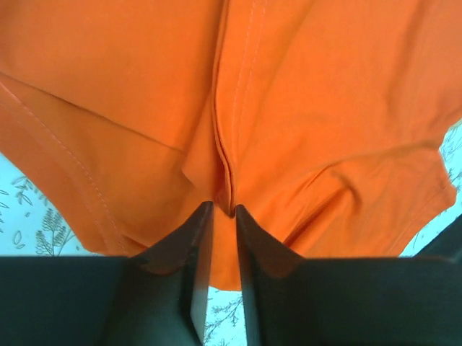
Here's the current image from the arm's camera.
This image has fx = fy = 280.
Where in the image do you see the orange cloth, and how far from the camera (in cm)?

<289, 108>, 18 cm

